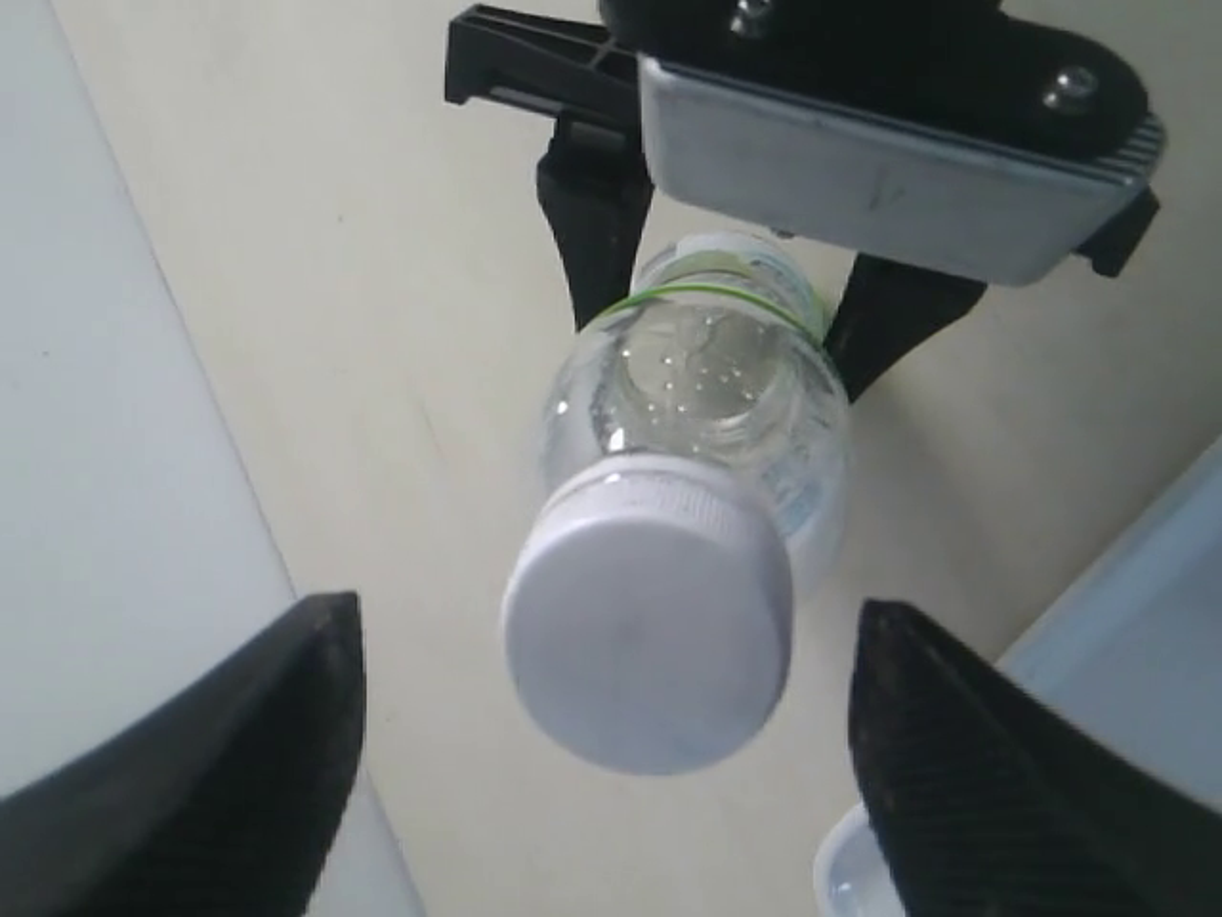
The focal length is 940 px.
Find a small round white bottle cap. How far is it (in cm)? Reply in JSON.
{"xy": [646, 616], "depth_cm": 11.5}
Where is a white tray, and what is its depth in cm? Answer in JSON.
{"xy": [1121, 658], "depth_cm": 28.6}
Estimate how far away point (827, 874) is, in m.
0.341
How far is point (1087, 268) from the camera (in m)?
0.282
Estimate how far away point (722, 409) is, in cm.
16.5
